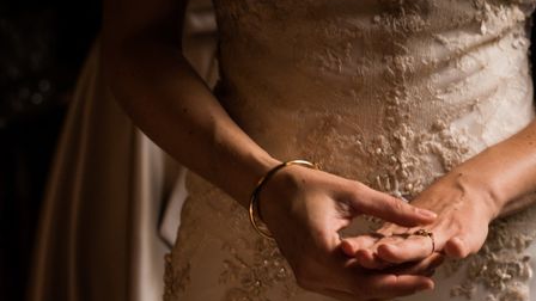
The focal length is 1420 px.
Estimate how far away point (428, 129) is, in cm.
125.0
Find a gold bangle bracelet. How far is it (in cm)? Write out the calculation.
Position in the image: (260, 185)
Opposite edges: (250, 222), (292, 160)
Apparent size = sqrt((292 - 250)^2 + (222 - 160)^2) = 75 px
Physical size: about 6.2 cm
Distance = focal length * physical size / apparent size = 1420 * 6.2 / 75 = 117.4 cm
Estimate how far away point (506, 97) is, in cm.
128.9
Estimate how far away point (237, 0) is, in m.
1.246
